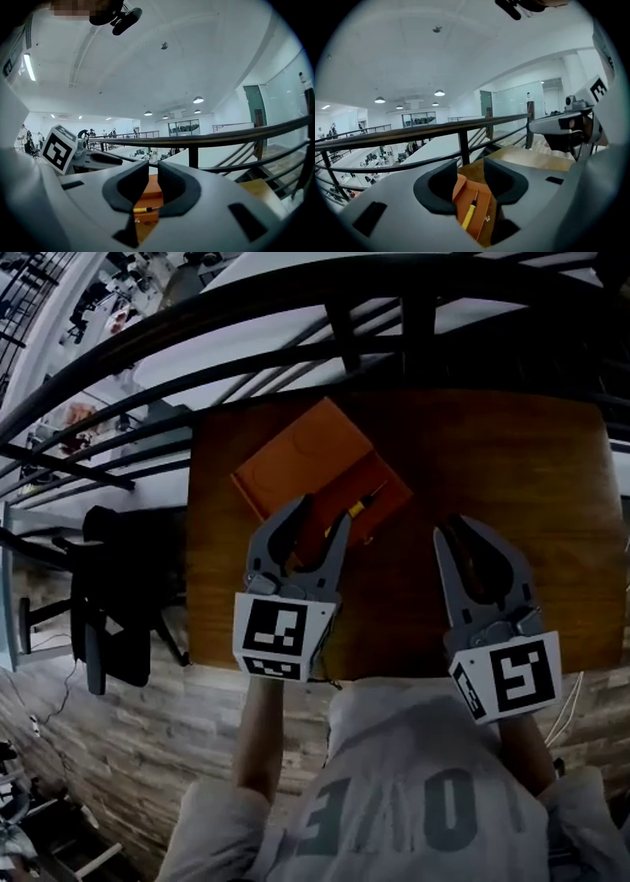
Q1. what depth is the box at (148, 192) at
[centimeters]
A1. 26 centimeters

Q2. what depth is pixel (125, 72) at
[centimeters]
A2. 237 centimeters

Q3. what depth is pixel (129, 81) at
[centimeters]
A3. 290 centimeters

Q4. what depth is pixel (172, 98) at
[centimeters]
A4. 463 centimeters

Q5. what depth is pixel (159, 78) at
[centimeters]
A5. 290 centimeters

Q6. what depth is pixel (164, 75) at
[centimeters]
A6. 280 centimeters

